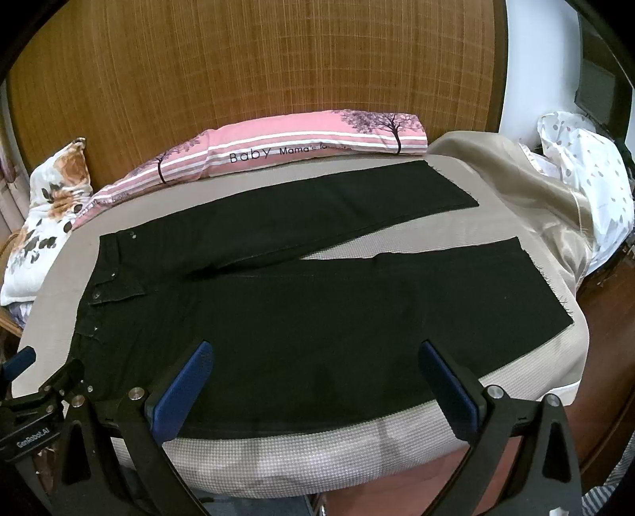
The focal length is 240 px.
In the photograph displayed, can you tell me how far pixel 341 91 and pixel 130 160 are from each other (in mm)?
731

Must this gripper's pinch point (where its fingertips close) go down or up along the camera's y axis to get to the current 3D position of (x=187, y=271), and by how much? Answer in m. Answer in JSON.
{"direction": "up", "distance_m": 0.032}

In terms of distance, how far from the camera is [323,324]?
0.870ft

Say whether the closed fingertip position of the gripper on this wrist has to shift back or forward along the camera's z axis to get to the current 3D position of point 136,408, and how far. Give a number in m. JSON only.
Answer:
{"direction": "back", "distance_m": 0.074}

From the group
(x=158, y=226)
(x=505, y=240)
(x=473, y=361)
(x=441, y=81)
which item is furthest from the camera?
(x=441, y=81)

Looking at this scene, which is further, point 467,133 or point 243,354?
point 467,133

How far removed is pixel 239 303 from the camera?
28.8 centimetres

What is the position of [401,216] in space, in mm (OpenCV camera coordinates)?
(146, -87, 388)

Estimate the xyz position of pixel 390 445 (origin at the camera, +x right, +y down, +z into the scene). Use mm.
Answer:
(70, 165, 174)

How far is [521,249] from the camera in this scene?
0.325 m

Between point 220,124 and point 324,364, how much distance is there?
71.0cm

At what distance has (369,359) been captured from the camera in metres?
0.233

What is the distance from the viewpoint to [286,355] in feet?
0.793

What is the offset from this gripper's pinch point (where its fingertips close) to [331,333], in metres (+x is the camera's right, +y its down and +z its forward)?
(0.016, 0.034, 0.128)

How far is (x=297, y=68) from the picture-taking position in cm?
50.1

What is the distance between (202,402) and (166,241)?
0.949 feet

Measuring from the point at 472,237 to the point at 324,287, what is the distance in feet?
0.909

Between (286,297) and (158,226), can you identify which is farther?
(158,226)

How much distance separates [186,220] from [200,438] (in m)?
0.375

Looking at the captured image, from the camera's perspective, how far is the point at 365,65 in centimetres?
49.3

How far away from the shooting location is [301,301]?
0.942ft

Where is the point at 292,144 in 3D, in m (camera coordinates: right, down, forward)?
(-0.051, -0.278, 0.498)

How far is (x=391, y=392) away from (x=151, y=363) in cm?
27.4

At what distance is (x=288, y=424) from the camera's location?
192 mm

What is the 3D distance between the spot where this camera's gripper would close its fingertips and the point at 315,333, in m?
0.133

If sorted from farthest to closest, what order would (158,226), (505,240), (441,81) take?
1. (441,81)
2. (158,226)
3. (505,240)

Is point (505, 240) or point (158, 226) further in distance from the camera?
point (158, 226)
